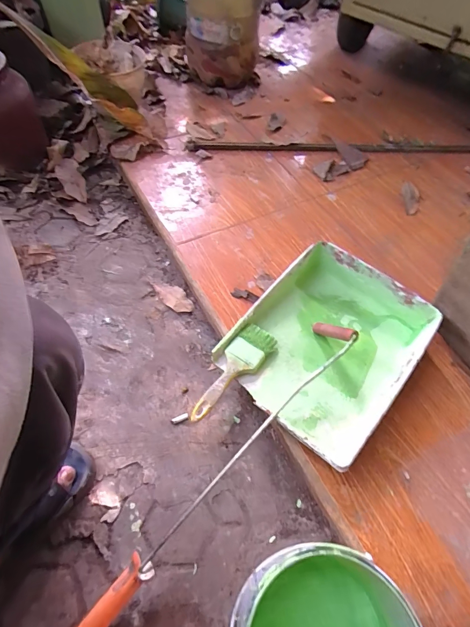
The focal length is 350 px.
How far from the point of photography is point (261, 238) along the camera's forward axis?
2.794 ft

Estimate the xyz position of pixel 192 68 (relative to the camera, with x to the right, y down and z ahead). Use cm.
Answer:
(-14.8, -84.6, 121.7)

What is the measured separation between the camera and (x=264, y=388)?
59.9cm

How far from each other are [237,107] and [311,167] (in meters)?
0.411

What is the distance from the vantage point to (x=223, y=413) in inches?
24.80

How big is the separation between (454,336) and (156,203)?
730 mm

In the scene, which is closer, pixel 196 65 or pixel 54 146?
pixel 54 146

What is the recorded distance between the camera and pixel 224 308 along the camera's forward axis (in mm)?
723

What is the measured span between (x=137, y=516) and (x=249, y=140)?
1011mm

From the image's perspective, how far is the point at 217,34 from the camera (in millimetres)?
1070

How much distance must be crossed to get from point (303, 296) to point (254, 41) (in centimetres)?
90.7

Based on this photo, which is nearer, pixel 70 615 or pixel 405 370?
pixel 70 615

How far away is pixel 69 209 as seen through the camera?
903 millimetres

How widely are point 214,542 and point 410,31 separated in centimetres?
136.8

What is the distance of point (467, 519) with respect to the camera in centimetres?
53.8

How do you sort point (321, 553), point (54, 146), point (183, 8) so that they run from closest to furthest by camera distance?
point (321, 553), point (54, 146), point (183, 8)

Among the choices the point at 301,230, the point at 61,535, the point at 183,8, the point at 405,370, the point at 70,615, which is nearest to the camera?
the point at 70,615

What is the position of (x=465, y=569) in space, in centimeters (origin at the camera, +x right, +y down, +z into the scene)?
(32.9, 36.5, 50.1)

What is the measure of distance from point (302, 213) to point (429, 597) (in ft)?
2.553

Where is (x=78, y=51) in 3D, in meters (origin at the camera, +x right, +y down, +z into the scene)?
(-0.445, -0.742, 0.997)

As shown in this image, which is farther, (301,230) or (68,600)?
(301,230)

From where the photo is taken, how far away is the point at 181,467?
0.576 m

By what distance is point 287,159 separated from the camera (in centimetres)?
102.2
